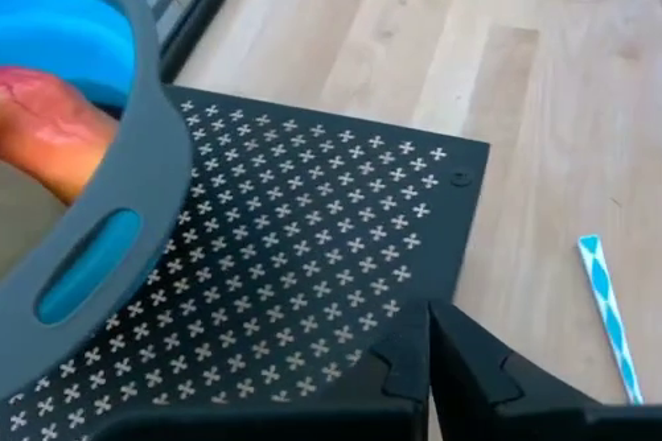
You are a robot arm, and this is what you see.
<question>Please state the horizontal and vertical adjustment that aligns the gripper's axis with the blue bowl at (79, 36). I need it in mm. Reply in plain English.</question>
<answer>Aligning the claw with the blue bowl at (79, 36) in gripper coordinates takes 150mm left and 76mm up.</answer>
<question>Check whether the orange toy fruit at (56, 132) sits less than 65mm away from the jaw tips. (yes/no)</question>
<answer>No.</answer>
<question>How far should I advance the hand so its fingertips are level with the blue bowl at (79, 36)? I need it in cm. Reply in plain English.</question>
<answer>Along the gripper's pointing direction, the blue bowl at (79, 36) lies ahead of the fingertips by 11.7cm.</answer>
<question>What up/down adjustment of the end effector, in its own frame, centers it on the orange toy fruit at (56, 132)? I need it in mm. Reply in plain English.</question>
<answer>In the gripper frame, the vertical correction needed to align with the orange toy fruit at (56, 132) is 37mm up.</answer>
